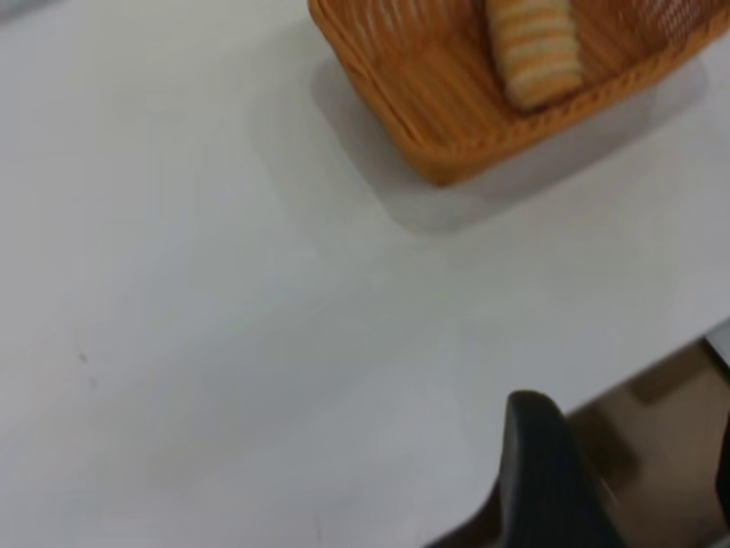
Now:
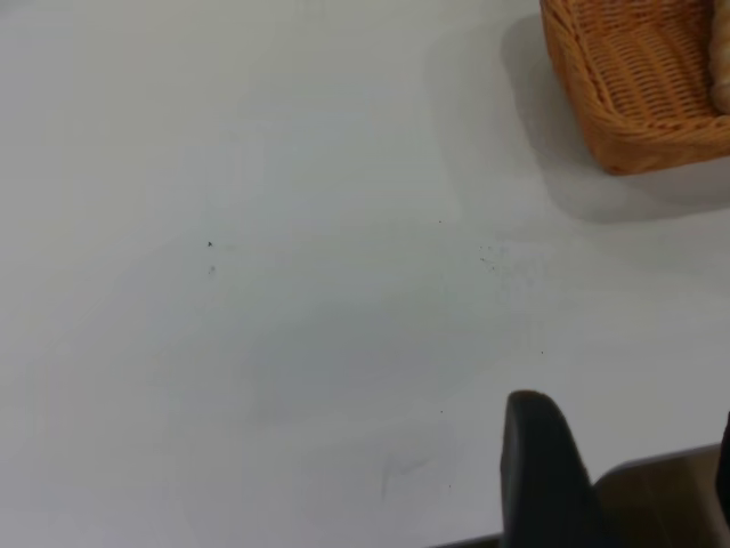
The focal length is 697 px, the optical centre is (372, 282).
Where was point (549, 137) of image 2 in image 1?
[378, 167]
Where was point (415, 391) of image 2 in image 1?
[323, 437]
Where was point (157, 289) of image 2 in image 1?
[43, 416]
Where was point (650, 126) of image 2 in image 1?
[458, 150]
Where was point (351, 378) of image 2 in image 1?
[260, 444]
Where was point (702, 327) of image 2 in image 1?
[550, 304]
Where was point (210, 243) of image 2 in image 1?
[82, 354]
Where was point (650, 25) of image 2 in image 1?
[437, 44]
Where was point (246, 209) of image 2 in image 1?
[111, 310]
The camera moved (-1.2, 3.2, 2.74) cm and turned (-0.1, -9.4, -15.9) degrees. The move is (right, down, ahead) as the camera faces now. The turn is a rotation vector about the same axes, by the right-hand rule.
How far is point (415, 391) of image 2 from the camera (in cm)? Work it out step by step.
In image 1: (323, 437)
Lens distortion: small
With the camera's turn undone = (323, 437) rotated by (0.1, 9.4, 15.9) degrees = (396, 432)
Shift in y = 432 − 391 = 41 px
Pixels from centre = 432 − 282 = 150 px
Depth = (focal length × move down − pixels from centre × move ahead) / shift = (697 × 3.2 − 150 × 2.74) / 41 = (2230.4 − 411) / 41 = 1819.4 / 41 = 44.4 cm
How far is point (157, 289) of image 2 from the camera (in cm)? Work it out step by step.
In image 1: (43, 416)
Lens distortion: small
With the camera's turn undone = (43, 416) rotated by (0.1, 9.4, 15.9) degrees = (151, 332)
Shift in y = 332 − 289 = 43 px
Pixels from centre = 332 − 282 = 50 px
Depth = (focal length × move down − pixels from centre × move ahead) / shift = (697 × 3.2 − 50 × 2.74) / 43 = (2230.4 − 137) / 43 = 2093.4 / 43 = 48.7 cm
